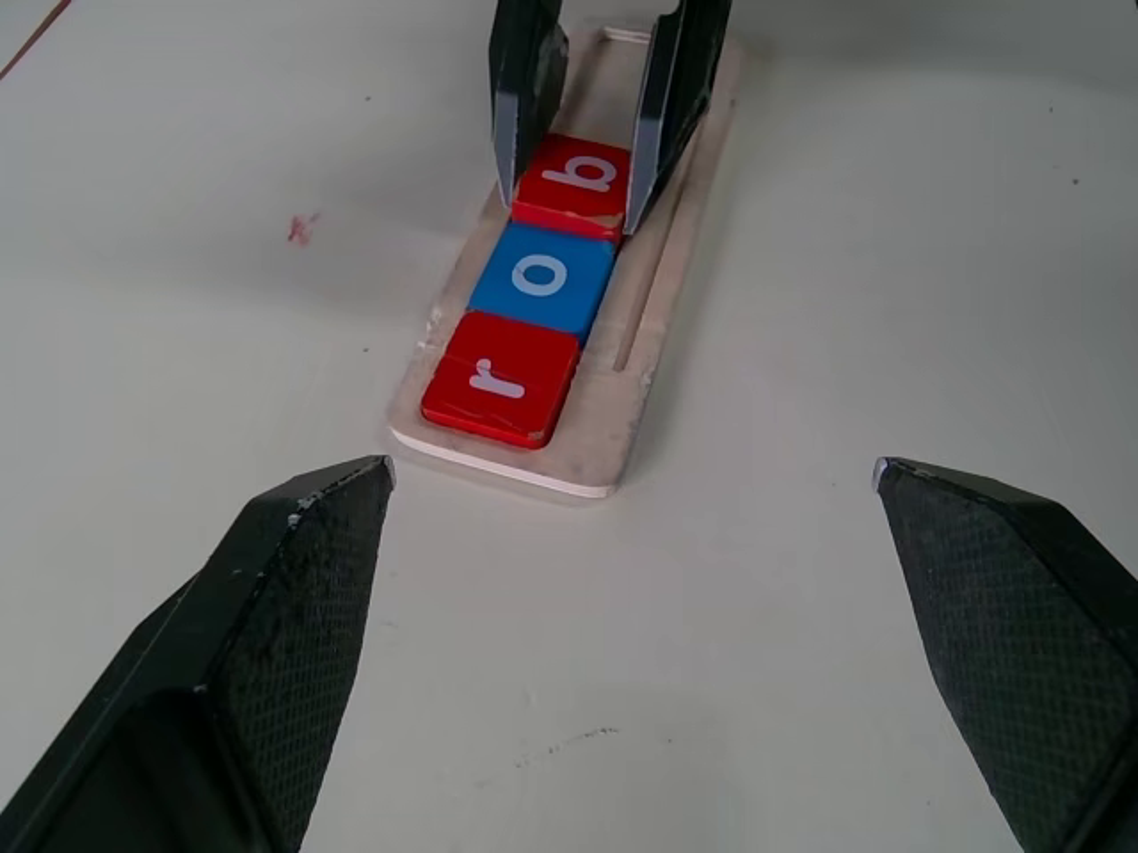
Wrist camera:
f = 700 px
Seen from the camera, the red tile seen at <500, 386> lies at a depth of 169 mm.
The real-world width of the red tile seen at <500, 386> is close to 31 mm.
